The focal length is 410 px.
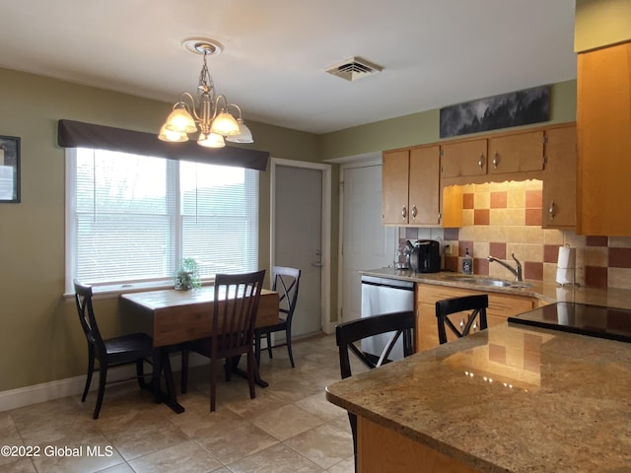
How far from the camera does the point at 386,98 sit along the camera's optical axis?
354 cm

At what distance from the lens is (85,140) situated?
3.21 metres

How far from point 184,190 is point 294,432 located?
7.68 feet

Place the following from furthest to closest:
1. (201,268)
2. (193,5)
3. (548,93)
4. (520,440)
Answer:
1. (201,268)
2. (548,93)
3. (193,5)
4. (520,440)

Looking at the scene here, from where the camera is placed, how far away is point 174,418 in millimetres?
2852

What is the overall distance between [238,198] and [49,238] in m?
1.71

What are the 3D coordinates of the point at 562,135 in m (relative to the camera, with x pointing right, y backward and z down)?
(1.81, -3.03, -0.74)

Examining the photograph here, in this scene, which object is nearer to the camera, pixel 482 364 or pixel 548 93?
pixel 482 364

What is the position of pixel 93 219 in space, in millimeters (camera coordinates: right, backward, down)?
(-1804, -3361, -140)

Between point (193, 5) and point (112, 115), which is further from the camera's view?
point (112, 115)

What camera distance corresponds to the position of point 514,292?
9.72ft

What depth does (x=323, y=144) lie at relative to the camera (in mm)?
4926

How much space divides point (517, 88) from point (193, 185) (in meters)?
2.90

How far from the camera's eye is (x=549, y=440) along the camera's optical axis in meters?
0.86

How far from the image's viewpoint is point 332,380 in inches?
140

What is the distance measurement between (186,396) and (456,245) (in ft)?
8.94

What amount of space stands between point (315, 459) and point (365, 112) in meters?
3.03

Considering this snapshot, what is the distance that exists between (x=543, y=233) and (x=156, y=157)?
3.33 m

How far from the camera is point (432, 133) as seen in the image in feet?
12.7

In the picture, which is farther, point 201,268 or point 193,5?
point 201,268

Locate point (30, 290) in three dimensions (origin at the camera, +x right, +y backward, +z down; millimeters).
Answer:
(-2119, -3074, 399)

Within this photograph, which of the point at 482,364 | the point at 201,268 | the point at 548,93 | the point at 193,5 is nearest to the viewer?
the point at 482,364

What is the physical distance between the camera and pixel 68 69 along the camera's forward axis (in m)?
2.95
